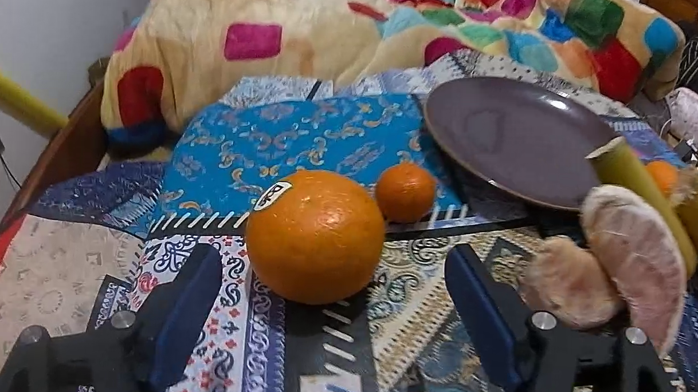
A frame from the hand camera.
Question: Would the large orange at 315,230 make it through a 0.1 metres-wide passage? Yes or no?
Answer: Yes.

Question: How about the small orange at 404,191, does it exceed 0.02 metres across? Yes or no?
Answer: Yes.

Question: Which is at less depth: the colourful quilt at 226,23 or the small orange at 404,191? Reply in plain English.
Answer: When the colourful quilt at 226,23 and the small orange at 404,191 are compared by distance to the camera, the closer is the small orange.

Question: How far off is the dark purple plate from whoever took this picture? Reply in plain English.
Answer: The estimated depth of the dark purple plate from the camera is 0.275 metres.

